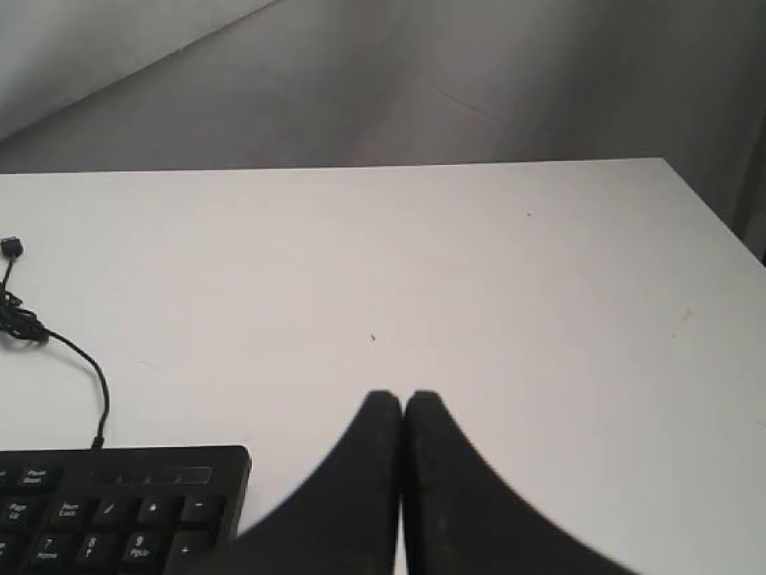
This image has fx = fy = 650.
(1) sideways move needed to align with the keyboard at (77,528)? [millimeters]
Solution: left 137 mm
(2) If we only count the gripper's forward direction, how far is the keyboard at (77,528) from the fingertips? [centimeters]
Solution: approx. 13.0 cm
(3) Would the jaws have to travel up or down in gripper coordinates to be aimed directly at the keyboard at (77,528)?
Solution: down
